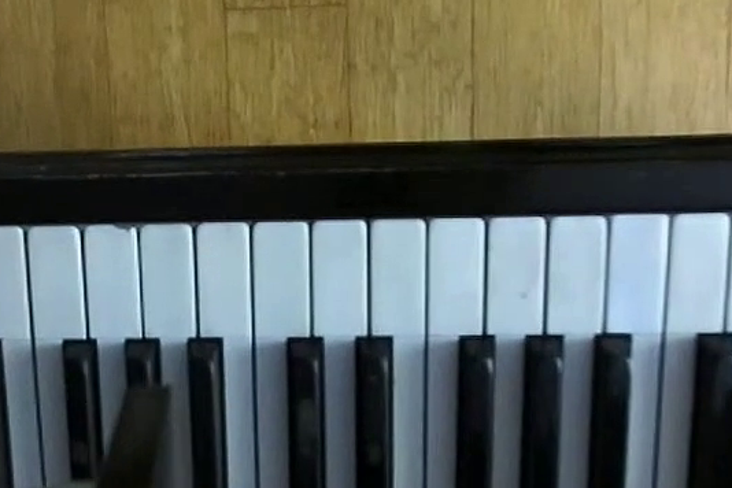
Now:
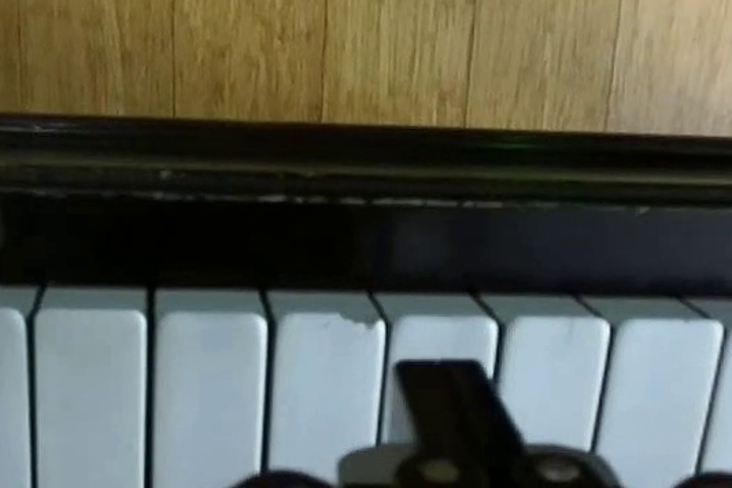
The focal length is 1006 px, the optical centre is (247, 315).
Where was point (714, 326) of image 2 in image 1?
[303, 227]
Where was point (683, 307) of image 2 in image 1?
[300, 222]
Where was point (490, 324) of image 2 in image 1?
[188, 229]
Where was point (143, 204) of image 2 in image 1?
[31, 184]
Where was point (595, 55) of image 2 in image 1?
[582, 123]
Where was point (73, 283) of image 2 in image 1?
[1, 225]
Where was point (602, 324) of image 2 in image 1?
[244, 227]
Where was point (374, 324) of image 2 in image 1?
[131, 231]
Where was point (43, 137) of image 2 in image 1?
[0, 161]
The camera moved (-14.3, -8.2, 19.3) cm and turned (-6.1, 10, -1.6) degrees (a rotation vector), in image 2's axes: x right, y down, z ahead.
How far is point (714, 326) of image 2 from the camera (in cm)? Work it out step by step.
In image 1: (303, 227)
Lens distortion: small
Corrected for the turn = (303, 227) rotated by (6.1, -10, 1.6) degrees = (130, 116)
Disparity in x = 130 - 714 = -584 px
Pixels from centre = 130 - 247 = -117 px
Depth = (focal length * move right - pixels from centre * move ahead) / disparity = (1006 * (-14.3) - (-117) * 19.3) / (-584) = (-14385.8 - (-2258.1)) / (-584) = -12127.7 / (-584) = 20.8 cm
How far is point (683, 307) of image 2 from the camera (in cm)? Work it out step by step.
In image 1: (300, 222)
Lens distortion: small
Corrected for the turn = (300, 222) rotated by (6.1, -10, 1.6) degrees = (127, 110)
Disparity in x = 127 - 683 = -556 px
Pixels from centre = 127 - 247 = -120 px
Depth = (focal length * move right - pixels from centre * move ahead) / disparity = (1006 * (-14.3) - (-120) * 19.3) / (-556) = (-14385.8 - (-2316)) / (-556) = -12069.8 / (-556) = 21.7 cm
